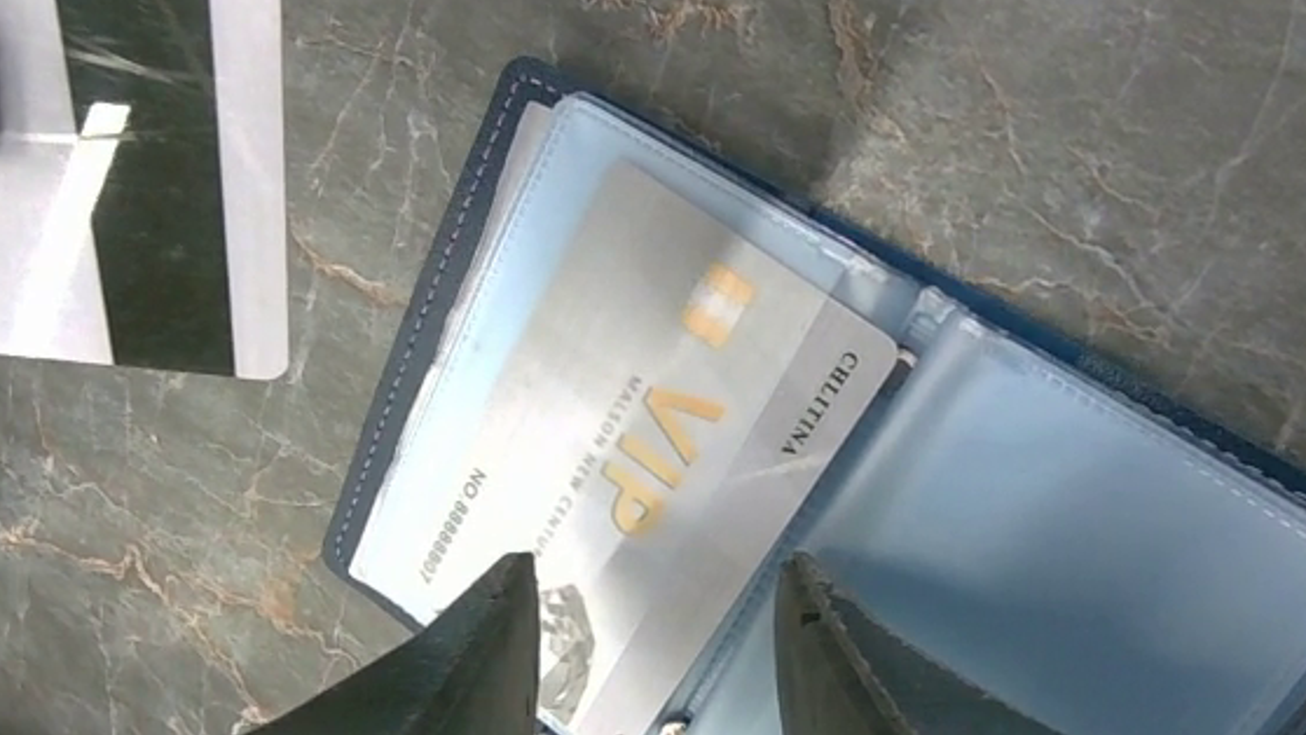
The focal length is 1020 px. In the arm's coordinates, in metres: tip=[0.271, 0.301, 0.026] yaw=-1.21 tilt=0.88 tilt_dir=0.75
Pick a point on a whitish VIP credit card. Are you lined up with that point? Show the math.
Whitish VIP credit card: at (689, 385)
Spot straight below the gripper: (685, 558)
Gap right in the picture ~ 0.002 m
Gap up in the picture ~ 0.027 m
Picture right, in the arm's axes = (cos(yaw), sin(yaw)) = (cos(-1.21), sin(-1.21)) = (0.353, -0.936)
Picture up, in the arm's axes = (-sin(yaw), cos(yaw)) = (0.936, 0.353)
Move = gap right * picture right + gap up * picture up = 0.002 * (0.353, -0.936) + 0.027 * (0.936, 0.353) = (0.026, 0.008) m
Goal = tip + move = (0.271, 0.301) + (0.026, 0.008) = (0.297, 0.309) m
Length of the move = sqrt(0.026**2 + 0.008**2) = 0.027 m
Lined up (within 0.02 m)? 0.027 >= 0.02, so no
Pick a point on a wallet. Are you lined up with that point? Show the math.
Wallet: at (1199, 612)
Spot straight below the gripper: (685, 558)
Gap right in the picture ~ 0.073 m
Gap up in the picture ~ -0.002 m
Picture right, in the arm's axes = (cos(yaw), sin(yaw)) = (cos(-1.21), sin(-1.21)) = (0.353, -0.936)
Picture up, in the arm's axes = (-sin(yaw), cos(yaw)) = (0.936, 0.353)
Move = gap right * picture right + gap up * picture up = 0.073 * (0.353, -0.936) + (-0.002) * (0.936, 0.353) = (0.024, -0.069) m
Goal = tip + move = (0.271, 0.301) + (0.024, -0.069) = (0.295, 0.232) m
Length of the move = sqrt(0.024**2 + (-0.069)**2) = 0.073 m
Lined up (within 0.02 m)? 0.073 >= 0.02, so no
